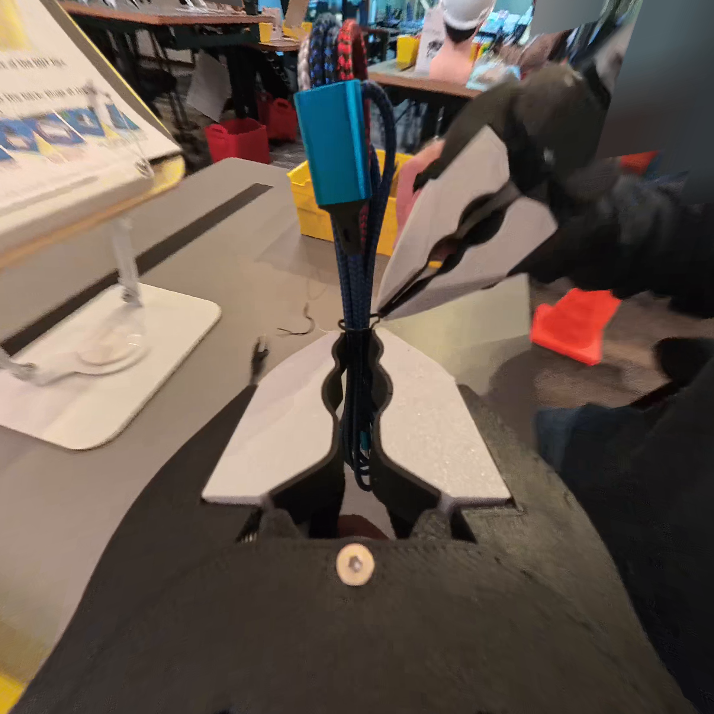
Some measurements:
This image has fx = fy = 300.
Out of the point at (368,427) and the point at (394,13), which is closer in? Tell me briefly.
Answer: The point at (368,427) is closer to the camera.
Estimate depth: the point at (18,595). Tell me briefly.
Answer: That's 21.6 centimetres.
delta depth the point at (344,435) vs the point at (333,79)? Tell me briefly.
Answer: 8.2 centimetres, approximately.
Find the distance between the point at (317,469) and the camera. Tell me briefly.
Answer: Estimated at 6.8 centimetres.
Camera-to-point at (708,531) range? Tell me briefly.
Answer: Roughly 19.7 centimetres.
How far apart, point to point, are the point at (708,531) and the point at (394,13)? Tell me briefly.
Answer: I'd say 755.2 centimetres.
